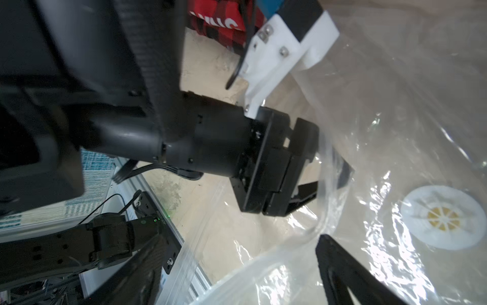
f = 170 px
fingertip-to-valve located at (443, 216) distance:
21 cm.
